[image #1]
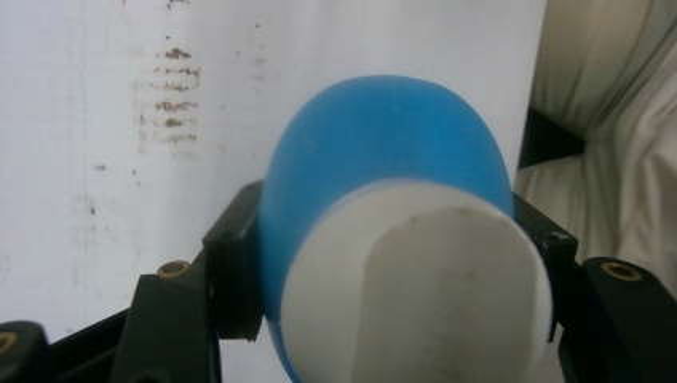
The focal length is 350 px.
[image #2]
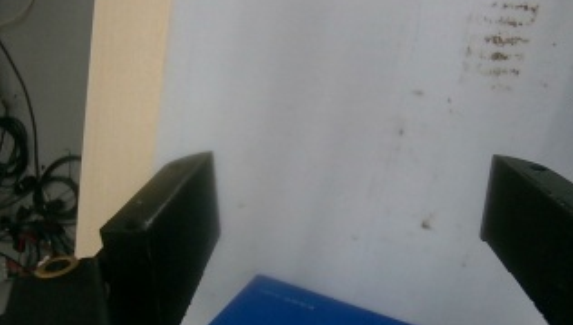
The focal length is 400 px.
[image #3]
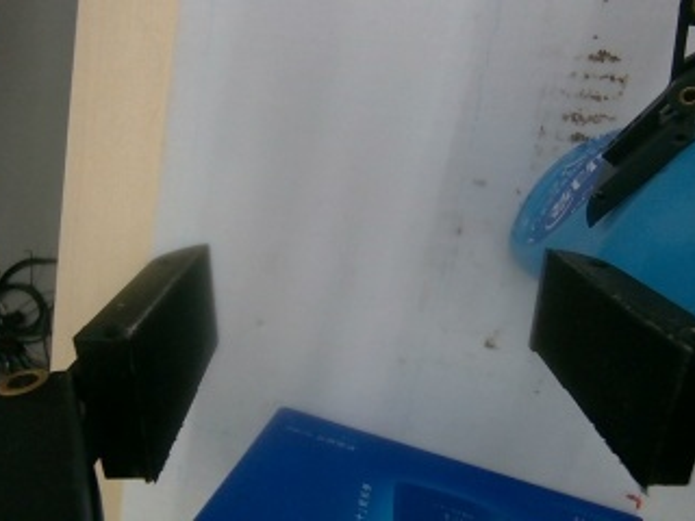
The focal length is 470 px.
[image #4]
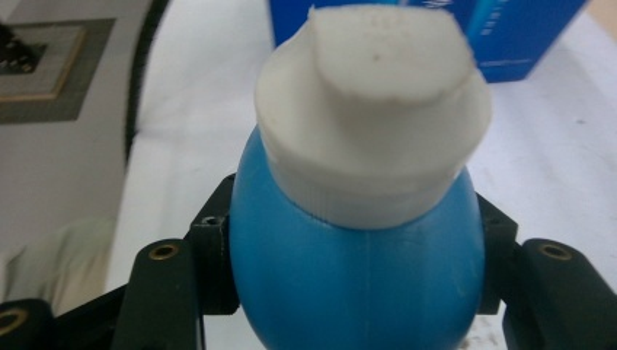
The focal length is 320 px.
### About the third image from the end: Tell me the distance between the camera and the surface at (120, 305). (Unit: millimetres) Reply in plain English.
Looks like 76 mm.

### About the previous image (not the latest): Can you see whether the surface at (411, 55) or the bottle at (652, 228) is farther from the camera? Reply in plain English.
It's the surface at (411, 55).

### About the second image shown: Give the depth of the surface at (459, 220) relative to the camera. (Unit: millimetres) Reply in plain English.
The surface at (459, 220) sits about 294 mm away.

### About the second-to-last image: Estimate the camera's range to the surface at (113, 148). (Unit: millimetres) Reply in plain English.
It's 351 mm away.

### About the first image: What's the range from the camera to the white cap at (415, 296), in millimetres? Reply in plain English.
It's about 60 mm away.

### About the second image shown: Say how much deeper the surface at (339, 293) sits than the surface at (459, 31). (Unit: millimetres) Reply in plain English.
Close to 57 mm.

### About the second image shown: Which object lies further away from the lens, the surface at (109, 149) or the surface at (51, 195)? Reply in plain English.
The surface at (51, 195).

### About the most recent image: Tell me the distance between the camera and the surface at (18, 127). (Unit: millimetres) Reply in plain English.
It's about 1111 mm away.

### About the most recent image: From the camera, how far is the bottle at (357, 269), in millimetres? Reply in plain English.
About 59 mm from the camera.

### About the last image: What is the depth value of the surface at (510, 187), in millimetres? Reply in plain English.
The camera is 255 mm from the surface at (510, 187).

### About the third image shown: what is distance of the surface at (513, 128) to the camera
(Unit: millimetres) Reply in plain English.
Roughly 283 mm.

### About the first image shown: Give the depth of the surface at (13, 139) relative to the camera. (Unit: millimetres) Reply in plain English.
Around 235 mm.

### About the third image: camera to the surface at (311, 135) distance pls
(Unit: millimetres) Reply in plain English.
The depth is 305 mm.

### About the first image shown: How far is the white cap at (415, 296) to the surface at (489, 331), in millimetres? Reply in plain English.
Roughly 15 mm in a straight line.

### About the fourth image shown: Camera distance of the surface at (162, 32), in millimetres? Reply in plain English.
Looks like 367 mm.

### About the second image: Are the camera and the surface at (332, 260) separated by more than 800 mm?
No

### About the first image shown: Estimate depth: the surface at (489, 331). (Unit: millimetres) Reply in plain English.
Its depth is about 61 mm.

